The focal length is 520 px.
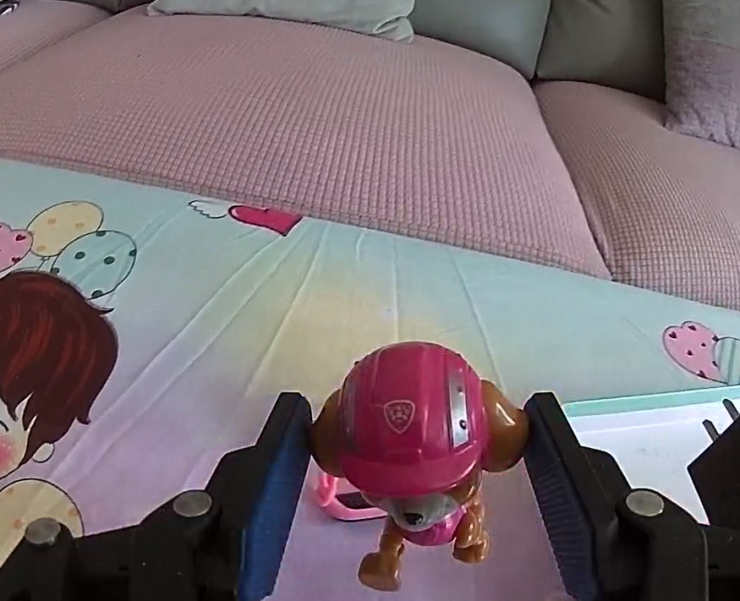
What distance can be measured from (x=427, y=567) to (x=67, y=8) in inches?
39.72

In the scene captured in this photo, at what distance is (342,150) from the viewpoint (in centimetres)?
45.1

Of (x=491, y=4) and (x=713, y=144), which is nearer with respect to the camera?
(x=713, y=144)

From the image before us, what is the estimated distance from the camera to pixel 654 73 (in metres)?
0.74

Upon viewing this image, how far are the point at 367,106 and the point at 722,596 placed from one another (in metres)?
0.52

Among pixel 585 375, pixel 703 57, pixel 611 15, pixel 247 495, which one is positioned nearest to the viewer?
pixel 247 495

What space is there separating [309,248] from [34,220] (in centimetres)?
20.6

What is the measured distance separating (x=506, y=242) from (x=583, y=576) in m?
0.38

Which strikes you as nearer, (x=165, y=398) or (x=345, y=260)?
(x=165, y=398)

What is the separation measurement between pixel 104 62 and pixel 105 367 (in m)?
0.45

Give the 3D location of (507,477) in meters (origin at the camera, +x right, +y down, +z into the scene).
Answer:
(0.070, 0.092, 0.251)

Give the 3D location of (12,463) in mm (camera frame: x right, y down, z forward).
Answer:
(-178, 82, 203)

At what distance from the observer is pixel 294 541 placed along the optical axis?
8.40 inches

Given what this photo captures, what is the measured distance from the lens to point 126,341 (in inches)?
10.50

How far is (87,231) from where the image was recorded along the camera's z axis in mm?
318

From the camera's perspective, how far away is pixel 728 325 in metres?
0.36

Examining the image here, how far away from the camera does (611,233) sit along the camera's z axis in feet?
1.60

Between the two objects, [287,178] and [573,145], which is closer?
[287,178]

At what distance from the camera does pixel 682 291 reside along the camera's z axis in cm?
43.7

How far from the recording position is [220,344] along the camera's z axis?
0.914 feet

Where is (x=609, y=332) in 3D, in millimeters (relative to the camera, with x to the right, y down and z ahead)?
(165, 24, 334)

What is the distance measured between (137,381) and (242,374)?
0.187ft

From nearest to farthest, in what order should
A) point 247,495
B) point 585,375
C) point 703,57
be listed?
point 247,495 < point 585,375 < point 703,57
